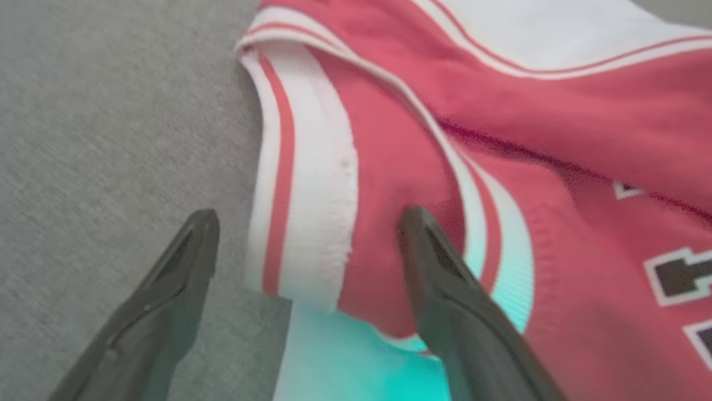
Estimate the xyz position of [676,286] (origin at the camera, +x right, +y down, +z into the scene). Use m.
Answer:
(0.080, 0.022, 0.122)

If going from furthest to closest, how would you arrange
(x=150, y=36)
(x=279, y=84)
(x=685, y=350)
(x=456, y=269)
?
1. (x=150, y=36)
2. (x=279, y=84)
3. (x=685, y=350)
4. (x=456, y=269)

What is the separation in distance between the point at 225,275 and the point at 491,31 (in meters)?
0.147

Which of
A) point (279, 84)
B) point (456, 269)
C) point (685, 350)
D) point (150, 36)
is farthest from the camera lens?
point (150, 36)

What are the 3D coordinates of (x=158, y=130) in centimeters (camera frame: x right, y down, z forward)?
(-6.5, -2.3, 14.0)

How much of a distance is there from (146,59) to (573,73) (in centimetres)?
15.0

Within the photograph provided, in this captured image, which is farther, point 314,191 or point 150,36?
point 150,36

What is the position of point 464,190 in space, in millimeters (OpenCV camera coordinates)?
(25, -2, 108)

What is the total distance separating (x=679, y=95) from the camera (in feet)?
0.462

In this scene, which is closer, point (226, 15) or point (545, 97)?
point (545, 97)

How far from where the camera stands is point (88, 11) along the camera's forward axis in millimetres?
161

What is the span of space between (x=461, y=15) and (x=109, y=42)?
0.140 metres

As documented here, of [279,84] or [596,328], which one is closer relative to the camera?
[596,328]

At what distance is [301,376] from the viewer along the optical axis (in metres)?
0.113

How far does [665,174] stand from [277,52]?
11.8 centimetres

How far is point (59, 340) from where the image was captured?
108 mm

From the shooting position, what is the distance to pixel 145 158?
13.5 centimetres

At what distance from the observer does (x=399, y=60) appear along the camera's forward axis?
161 mm

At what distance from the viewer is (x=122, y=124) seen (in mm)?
139

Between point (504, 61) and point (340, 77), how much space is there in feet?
0.236

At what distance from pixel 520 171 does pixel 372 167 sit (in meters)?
0.048

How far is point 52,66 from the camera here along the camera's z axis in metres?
0.146

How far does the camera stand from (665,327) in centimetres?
11.2
